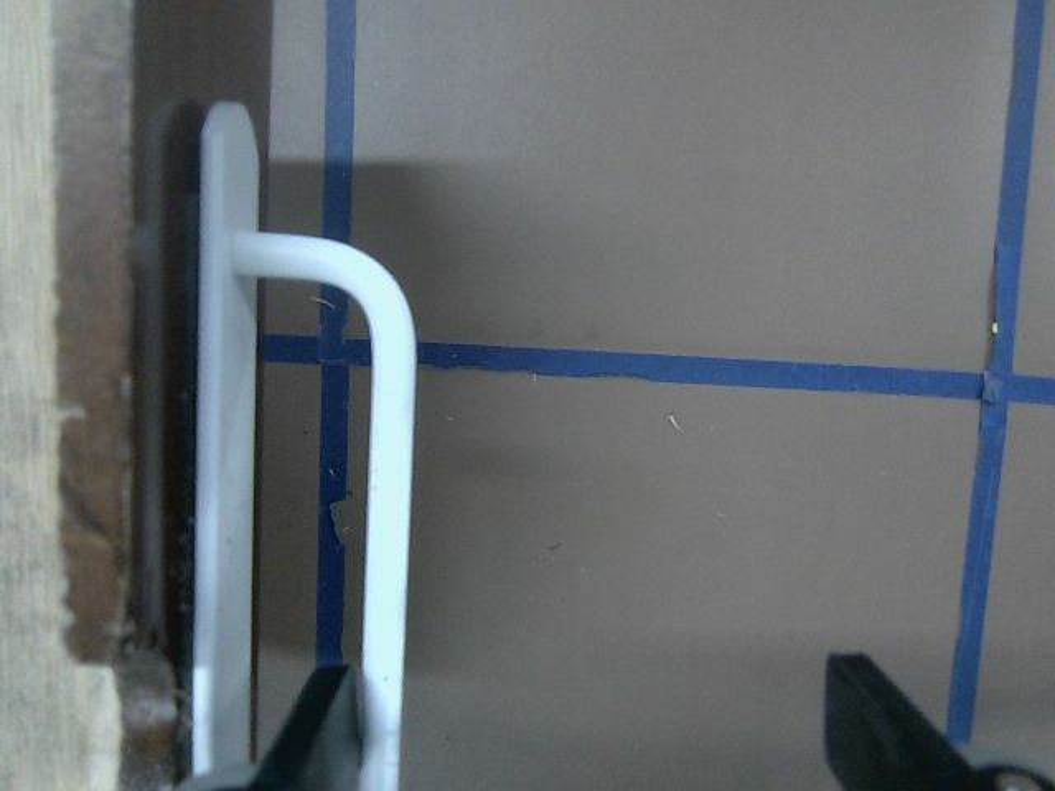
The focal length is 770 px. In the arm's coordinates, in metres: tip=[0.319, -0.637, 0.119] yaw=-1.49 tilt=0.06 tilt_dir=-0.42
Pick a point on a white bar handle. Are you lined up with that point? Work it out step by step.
White bar handle: at (239, 254)
Going straight down, the gripper lands at: (558, 539)
Offset right in the picture ≈ -0.058 m
Offset up in the picture ≈ 0.085 m
Picture right, in the arm's axes = (cos(yaw), sin(yaw)) = (cos(-1.49), sin(-1.49)) = (0.081, -0.997)
Picture up, in the arm's axes = (-sin(yaw), cos(yaw)) = (0.997, 0.081)
Move = offset right × picture right + offset up × picture up = -0.058 × (0.081, -0.997) + 0.085 × (0.997, 0.081) = (0.080, 0.065) m
Target = tip + move = (0.319, -0.637) + (0.080, 0.065) = (0.399, -0.572) m
Length of the move = √(0.080² + 0.065²) = 0.103 m
Lined up (within 0.02 m)? 0.103 ≥ 0.02, so no
